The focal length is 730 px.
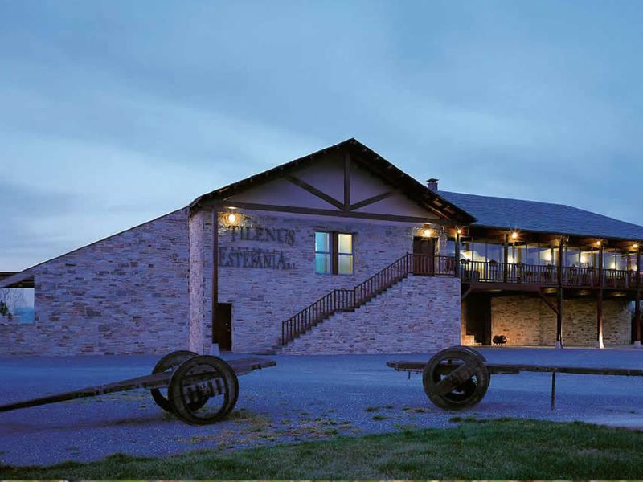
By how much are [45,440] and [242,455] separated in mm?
2653

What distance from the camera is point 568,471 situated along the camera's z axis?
5.66 m

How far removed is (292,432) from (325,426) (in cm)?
50

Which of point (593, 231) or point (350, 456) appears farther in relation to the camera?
point (593, 231)

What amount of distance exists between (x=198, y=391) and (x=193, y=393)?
7 cm

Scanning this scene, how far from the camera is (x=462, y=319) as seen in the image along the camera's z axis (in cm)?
3354

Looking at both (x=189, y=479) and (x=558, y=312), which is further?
(x=558, y=312)

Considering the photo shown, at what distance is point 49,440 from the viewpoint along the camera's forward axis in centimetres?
786

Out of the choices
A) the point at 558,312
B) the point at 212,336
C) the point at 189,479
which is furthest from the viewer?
the point at 558,312

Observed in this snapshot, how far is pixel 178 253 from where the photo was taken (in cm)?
2650

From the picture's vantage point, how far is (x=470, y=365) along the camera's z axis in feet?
32.2

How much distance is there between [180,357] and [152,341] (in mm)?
16186

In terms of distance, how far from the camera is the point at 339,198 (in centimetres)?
2700

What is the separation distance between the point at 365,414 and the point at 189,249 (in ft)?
59.5

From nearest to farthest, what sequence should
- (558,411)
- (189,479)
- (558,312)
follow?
(189,479) → (558,411) → (558,312)

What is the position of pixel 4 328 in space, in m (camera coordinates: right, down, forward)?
(-10.47, 2.88, 24.23)

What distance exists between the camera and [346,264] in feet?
90.9

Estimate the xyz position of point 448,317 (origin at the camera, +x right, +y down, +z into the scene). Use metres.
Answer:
(4.81, 2.92, 27.76)

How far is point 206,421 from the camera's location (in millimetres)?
8840

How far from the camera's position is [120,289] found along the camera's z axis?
25.5 metres

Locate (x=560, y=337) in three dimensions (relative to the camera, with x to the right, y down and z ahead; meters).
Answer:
(10.23, 4.14, 31.20)

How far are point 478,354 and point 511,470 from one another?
14.5 feet

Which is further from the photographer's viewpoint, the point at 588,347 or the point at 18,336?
the point at 588,347
